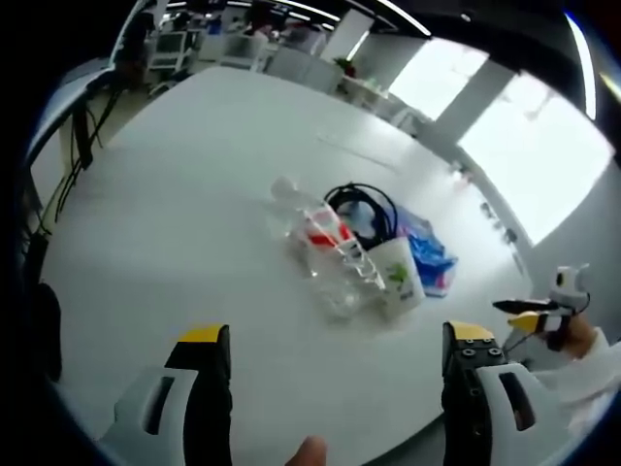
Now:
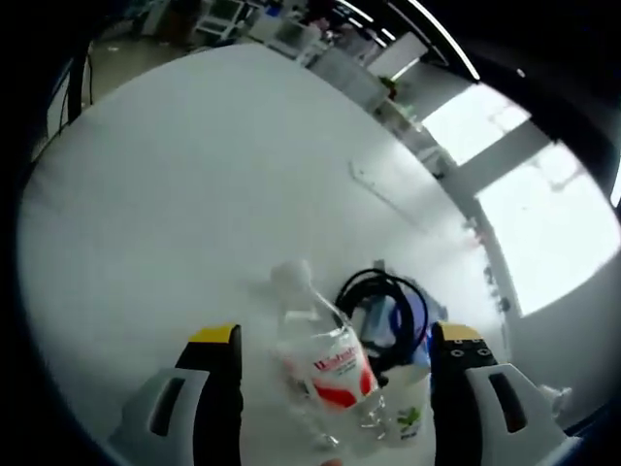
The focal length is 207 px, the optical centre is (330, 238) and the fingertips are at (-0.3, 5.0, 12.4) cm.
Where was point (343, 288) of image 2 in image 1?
[325, 198]
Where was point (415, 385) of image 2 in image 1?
[394, 245]
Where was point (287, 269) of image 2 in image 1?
[280, 179]
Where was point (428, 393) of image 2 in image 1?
[410, 255]
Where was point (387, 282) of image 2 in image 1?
[356, 188]
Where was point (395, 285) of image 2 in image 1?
[363, 190]
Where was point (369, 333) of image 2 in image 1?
[352, 228]
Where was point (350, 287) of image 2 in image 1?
[330, 199]
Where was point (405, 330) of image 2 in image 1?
[379, 220]
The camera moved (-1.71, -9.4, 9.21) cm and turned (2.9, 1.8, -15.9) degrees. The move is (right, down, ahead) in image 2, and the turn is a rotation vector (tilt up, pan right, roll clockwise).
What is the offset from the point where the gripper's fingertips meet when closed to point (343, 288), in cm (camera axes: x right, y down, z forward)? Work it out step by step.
Same point in image 1: (325, 198)
Lens distortion: small
Corrected for the turn = (325, 198) rotated by (-2.9, -1.8, 15.9) degrees = (328, 208)
Shift in y = 208 − 288 = -80 px
Pixels from centre = 208 − 238 = -30 px
Depth = (focal length × move down − pixels from centre × move ahead) ÷ shift = (207 × (-9.4) − (-30) × 9.21) ÷ (-80) = (-1945.8 − (-276.3)) ÷ (-80) = -1669.5 ÷ (-80) = 20.9 cm
Right of the camera ≈ 1.3 cm
Down from the camera ≈ 5.2 cm
Offset = (right, down, depth) − fingertips = (1.3, 5.2, 20.9) − (-0.3, 5.0, 12.4) = (1.6, 0.2, 8.5) cm
Would the fingertips close on that exact spot? no
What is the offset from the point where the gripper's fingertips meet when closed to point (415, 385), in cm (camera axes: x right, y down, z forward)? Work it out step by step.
Same point in image 1: (394, 245)
Lens distortion: too large to triangulate
Estimated depth ≈ 13.7 cm
Right of the camera ≈ 7.5 cm
Down from the camera ≈ 13.0 cm
Offset = (right, down, depth) − fingertips = (7.5, 13.0, 13.7) − (-0.3, 5.0, 12.4) = (7.8, 8.0, 1.3) cm
Would the fingertips close on that exact spot? no
